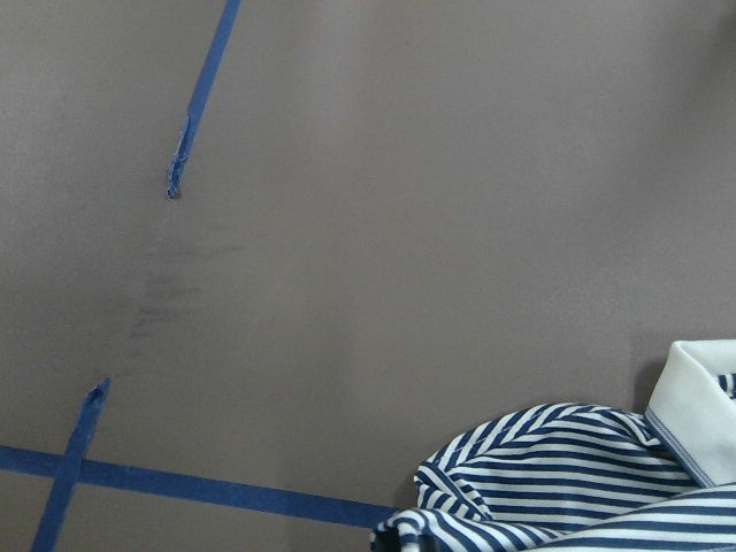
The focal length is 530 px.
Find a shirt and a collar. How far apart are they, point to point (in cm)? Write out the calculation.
Shirt: at (568, 476), depth ~ 24.1 cm
Collar: at (691, 414), depth ~ 24.6 cm
Offset across the image ~ 6.5 cm
Depth offset = 24.6 - 24.1 = 0.5 cm
Straight-line distance = sqrt(offset across the image**2 + depth offset**2) = sqrt(6.5**2 + 0.5**2) = 6.5 cm
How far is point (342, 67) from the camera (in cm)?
34.2
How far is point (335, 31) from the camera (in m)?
0.35
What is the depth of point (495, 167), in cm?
31.4
